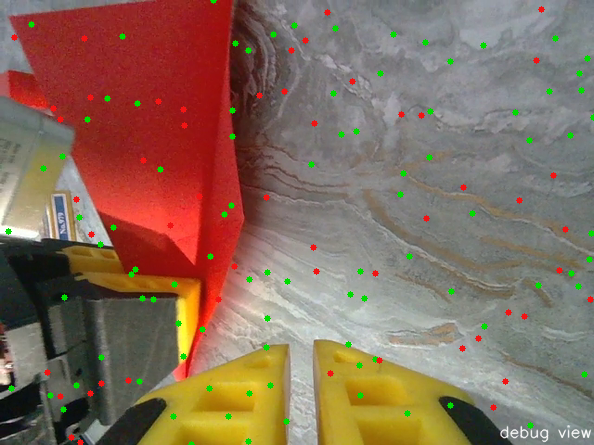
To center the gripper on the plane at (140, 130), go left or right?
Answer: Left
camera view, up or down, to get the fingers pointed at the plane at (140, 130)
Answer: Up
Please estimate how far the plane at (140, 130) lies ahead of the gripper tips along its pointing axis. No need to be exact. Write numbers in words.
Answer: Eight centimetres
